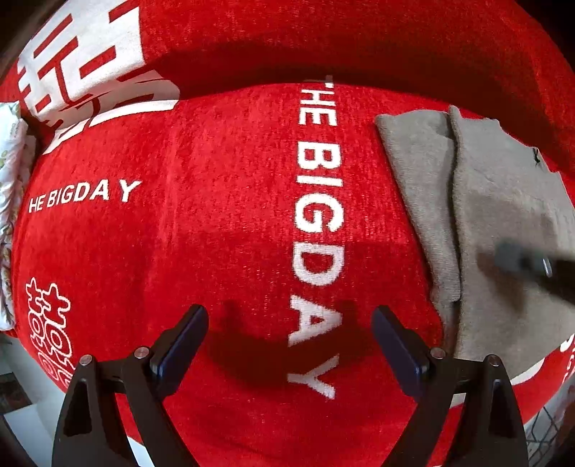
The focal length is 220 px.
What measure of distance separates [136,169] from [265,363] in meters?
0.23

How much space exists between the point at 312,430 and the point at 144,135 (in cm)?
34.5

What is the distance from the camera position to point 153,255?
179mm

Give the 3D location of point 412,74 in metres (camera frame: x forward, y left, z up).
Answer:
(0.157, -0.132, 0.181)

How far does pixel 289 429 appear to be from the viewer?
12.6 cm

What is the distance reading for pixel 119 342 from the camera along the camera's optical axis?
0.16m

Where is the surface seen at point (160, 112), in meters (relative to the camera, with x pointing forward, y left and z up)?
(0.214, 0.166, 0.170)

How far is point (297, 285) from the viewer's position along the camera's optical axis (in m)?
0.15

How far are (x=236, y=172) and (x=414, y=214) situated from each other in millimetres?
144

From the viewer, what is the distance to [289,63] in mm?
171

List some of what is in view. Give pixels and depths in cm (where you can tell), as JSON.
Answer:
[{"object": "grey garment", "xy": [503, 223]}, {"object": "red blanket", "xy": [216, 216], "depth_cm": 16.9}]

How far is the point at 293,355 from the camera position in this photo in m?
0.14

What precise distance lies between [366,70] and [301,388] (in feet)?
0.97

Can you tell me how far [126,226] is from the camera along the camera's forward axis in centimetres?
18.3

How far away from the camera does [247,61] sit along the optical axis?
0.17 meters

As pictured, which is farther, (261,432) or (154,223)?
(154,223)

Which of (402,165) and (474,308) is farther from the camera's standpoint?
(402,165)
